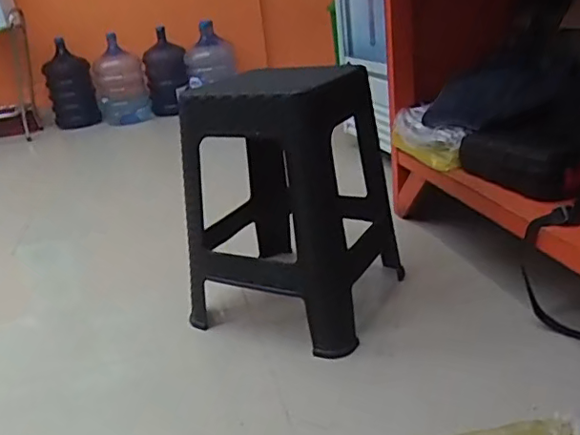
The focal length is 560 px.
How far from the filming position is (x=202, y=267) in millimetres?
1072

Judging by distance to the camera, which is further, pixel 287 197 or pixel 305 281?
pixel 287 197

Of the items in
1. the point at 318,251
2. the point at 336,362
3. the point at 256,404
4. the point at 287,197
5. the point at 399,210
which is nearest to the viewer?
the point at 256,404

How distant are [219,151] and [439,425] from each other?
0.63 m

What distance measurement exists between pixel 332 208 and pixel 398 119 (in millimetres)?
360

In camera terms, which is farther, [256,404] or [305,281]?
[305,281]

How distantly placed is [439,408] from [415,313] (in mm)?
235

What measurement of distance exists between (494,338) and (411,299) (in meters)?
0.21

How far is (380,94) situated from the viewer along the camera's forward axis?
183.3cm

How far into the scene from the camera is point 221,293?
3.911 feet

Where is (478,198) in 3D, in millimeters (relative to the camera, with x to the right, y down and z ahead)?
(389, -38, 1155)

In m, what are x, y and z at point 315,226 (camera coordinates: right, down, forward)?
(0.056, 0.020, 1.239)

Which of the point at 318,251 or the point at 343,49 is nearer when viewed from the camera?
the point at 318,251

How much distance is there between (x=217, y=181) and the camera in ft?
3.83

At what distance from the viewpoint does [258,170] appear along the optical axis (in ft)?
3.60

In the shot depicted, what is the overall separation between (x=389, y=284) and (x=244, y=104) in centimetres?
50.7

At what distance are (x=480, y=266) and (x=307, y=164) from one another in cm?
44.0

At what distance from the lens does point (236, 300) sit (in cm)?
118.5

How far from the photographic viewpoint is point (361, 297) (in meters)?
1.13

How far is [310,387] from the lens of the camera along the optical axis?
3.180ft

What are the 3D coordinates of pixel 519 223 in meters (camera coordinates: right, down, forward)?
(0.412, 0.011, 1.004)

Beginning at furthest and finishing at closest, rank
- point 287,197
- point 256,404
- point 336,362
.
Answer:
point 287,197 → point 336,362 → point 256,404

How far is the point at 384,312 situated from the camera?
3.775 ft
